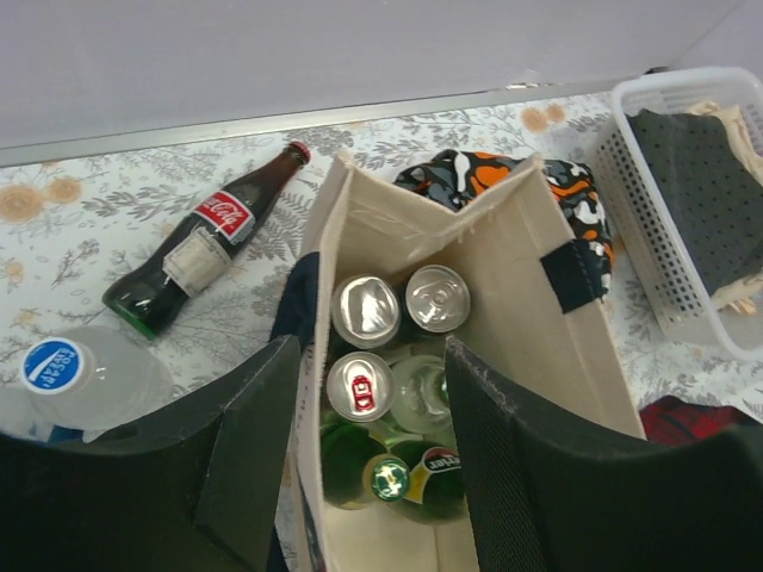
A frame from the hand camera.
If the cola bottle at 149,297 slid sideways at a constant speed, which way, left or right, would get it out of the photo later?
Answer: right
If a horizontal line swept up the image from its bottom edge, which would it touch first, the Perrier-labelled bottle at 364,476 or the can at 359,381?
Answer: the Perrier-labelled bottle
From the camera's view, which side of the cola bottle at 149,297 should you push, right or left, to slide it toward the can at 359,381?
Answer: left
If you rotated this photo by 180 degrees, would the cola bottle at 149,297 be the lower of the two, compared with the Perrier-labelled bottle at 364,476?
Answer: yes
